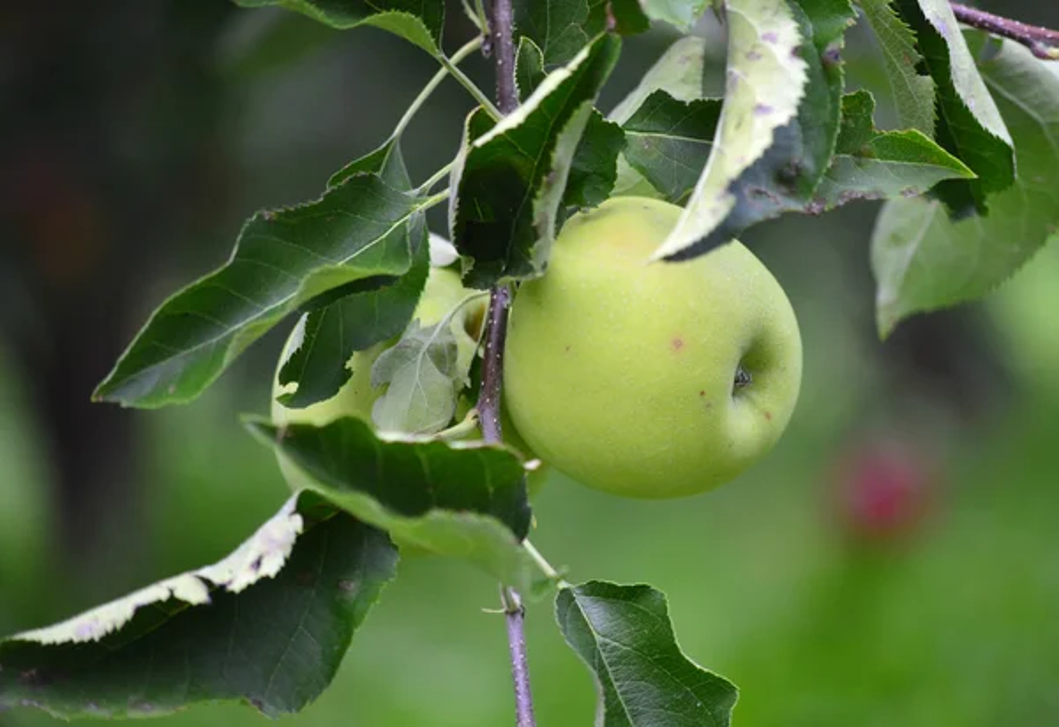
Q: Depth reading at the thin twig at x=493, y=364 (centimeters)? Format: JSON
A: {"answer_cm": 47.2}
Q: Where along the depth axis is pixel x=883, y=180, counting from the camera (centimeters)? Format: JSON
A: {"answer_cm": 45.3}
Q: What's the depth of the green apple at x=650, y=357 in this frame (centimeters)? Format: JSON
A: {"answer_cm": 45.3}
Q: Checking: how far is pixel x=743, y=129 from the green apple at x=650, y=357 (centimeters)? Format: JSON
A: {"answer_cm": 6.5}
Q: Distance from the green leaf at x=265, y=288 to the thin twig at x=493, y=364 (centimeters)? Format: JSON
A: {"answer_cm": 6.7}
